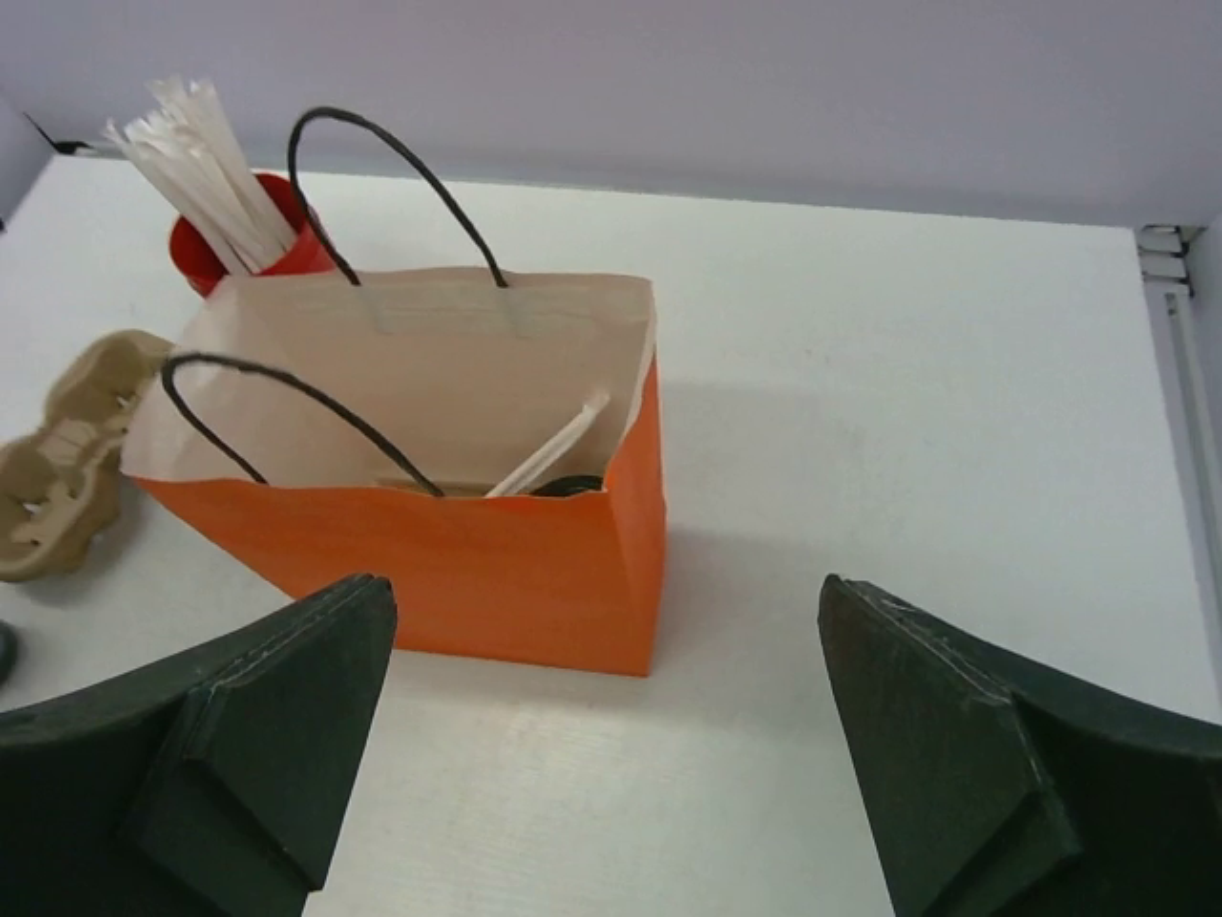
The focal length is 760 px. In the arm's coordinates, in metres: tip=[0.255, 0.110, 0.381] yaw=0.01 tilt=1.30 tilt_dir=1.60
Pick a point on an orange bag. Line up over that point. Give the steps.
Orange bag: pixel (455, 367)
Going straight down, the gripper lands at: (642, 728)
Gap right in the image ≈ -0.095 m
Gap up in the image ≈ 0.174 m
Image right, in the arm's axes = (cos(yaw), sin(yaw)) = (cos(0.01), sin(0.01)) = (1.000, 0.010)
Image up, in the arm's axes = (-sin(yaw), cos(yaw)) = (-0.010, 1.000)
Move = gap right × image right + gap up × image up = -0.095 × (1.000, 0.010) + 0.174 × (-0.010, 1.000) = (-0.097, 0.173) m
New position = tip + move = (0.255, 0.110) + (-0.097, 0.173) = (0.158, 0.283) m
Distance to move = √((-0.097)² + 0.173²) = 0.198 m
Lined up before moving (within 0.02 m)? 0.198 ≥ 0.02, so no
